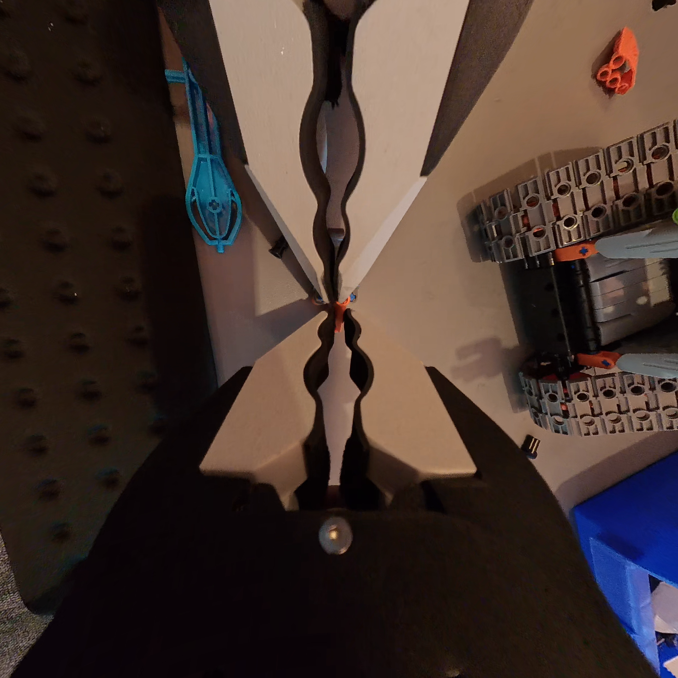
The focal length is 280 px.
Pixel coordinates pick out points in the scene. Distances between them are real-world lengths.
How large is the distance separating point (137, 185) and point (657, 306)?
0.273 m

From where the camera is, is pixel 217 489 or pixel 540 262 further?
pixel 540 262

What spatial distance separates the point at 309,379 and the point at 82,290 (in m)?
0.112

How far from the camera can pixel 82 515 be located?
0.438ft

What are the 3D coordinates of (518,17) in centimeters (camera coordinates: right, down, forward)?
(4.1, -7.3, 6.4)

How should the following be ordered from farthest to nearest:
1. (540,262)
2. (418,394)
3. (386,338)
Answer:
(540,262) > (386,338) > (418,394)

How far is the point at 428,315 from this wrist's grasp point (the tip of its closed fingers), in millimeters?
68

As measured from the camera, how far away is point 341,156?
0.162 m

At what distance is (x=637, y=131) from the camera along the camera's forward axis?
0.686ft

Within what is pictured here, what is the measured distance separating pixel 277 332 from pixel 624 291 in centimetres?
19.7

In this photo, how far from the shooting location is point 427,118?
7.9 centimetres

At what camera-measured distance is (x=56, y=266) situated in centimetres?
12.0

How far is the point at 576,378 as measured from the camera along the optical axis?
0.174m

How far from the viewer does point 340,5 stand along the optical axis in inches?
3.33

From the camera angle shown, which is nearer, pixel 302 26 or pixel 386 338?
pixel 302 26

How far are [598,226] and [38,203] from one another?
0.253 meters

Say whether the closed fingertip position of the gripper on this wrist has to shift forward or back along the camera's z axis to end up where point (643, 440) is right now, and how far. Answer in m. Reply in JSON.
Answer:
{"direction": "forward", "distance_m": 0.094}

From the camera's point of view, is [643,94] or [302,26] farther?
[643,94]

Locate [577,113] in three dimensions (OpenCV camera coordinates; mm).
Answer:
(164, -155, 195)

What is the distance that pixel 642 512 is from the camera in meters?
0.211

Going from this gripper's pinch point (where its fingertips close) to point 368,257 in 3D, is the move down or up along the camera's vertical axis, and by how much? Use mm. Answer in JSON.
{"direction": "up", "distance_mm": 18}

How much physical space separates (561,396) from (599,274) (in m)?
0.072

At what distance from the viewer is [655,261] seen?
0.153 metres

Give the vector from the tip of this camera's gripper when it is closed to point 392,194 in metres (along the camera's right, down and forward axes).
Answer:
(0.017, -0.033, -0.059)

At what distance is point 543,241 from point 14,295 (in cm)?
24.8

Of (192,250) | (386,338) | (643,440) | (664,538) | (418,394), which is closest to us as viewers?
(418,394)

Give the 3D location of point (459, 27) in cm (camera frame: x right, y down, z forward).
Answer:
(2.8, -7.3, 6.6)
